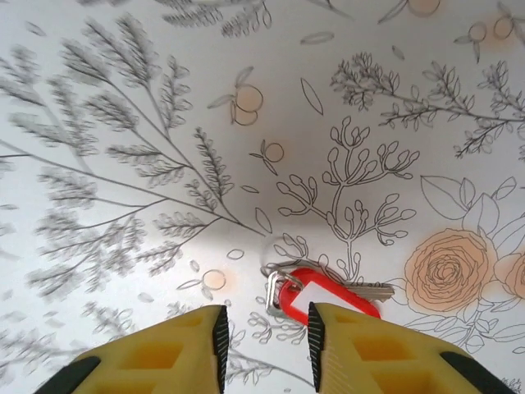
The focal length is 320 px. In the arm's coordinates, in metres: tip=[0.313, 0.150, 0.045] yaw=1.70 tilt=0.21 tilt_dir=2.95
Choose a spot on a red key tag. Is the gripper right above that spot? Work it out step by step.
Red key tag: pixel (320, 289)
Spot straight below the gripper: (261, 267)
Offset right in the image ≈ 0.022 m
Offset up in the image ≈ -0.009 m
Image right, in the arm's axes = (cos(yaw), sin(yaw)) = (cos(1.70), sin(1.70)) = (-0.129, 0.992)
Image up, in the arm's axes = (-sin(yaw), cos(yaw)) = (-0.992, -0.129)
Move = offset right × image right + offset up × image up = 0.022 × (-0.129, 0.992) + (-0.009) × (-0.992, -0.129) = (0.006, 0.023) m
New position = tip + move = (0.313, 0.150) + (0.006, 0.023) = (0.319, 0.173) m
Length of the move = √(0.006² + 0.023²) = 0.024 m
Lined up (within 0.02 m)? 0.024 ≥ 0.02, so no
